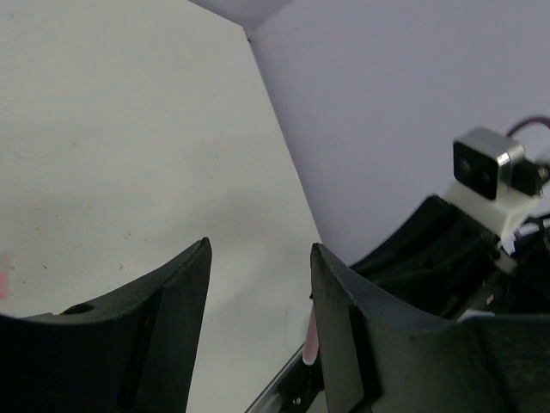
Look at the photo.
please estimate depth for the spot at (345, 396)
In centimeters, please.
=> It's roughly 8.1 cm from the lens.
what is distance of the spot at (419, 38) to the camera
In centimeters, please.
=> Estimated at 68.4 cm.
What is the Euclidean distance between the spot at (314, 43) and the spot at (479, 243), in centimeters?
=> It comes to 70.8 cm.
How far does the spot at (479, 243) lie from the point of view of this shot, in centimeters?
=> Somewhere near 22.6 cm.
